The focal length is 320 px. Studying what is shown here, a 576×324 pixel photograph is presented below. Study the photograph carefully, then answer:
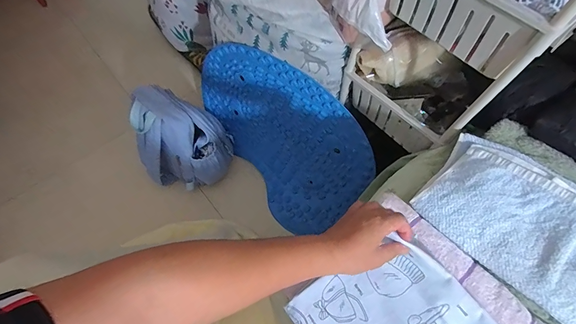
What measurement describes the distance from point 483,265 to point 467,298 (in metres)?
0.075

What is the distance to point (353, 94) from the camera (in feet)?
2.532

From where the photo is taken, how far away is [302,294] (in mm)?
446

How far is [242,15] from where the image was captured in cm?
75.1

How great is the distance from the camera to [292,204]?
1001 mm

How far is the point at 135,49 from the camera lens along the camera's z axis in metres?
1.545

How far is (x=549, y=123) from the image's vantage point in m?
0.472

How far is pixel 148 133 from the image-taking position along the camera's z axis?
0.868 m

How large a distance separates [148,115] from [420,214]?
69.8 cm

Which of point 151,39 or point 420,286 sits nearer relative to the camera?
point 420,286

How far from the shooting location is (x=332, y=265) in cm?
37.3

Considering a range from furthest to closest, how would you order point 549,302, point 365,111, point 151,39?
1. point 151,39
2. point 365,111
3. point 549,302

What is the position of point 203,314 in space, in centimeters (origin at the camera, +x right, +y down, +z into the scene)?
(-7.7, 13.8, 29.2)

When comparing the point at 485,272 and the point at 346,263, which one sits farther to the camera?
the point at 485,272

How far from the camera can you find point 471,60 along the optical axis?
48.9 cm

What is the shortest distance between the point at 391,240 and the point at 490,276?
163mm

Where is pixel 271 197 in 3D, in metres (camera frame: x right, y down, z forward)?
(-0.051, 0.111, 1.021)

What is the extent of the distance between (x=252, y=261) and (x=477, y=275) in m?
0.329

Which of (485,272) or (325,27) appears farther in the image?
(325,27)

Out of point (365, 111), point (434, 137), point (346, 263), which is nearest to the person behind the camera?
point (346, 263)

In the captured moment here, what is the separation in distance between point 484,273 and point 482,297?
0.033 metres

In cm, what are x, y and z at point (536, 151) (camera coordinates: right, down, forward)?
(38.7, -1.7, 50.4)

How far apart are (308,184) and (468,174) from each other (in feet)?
1.725
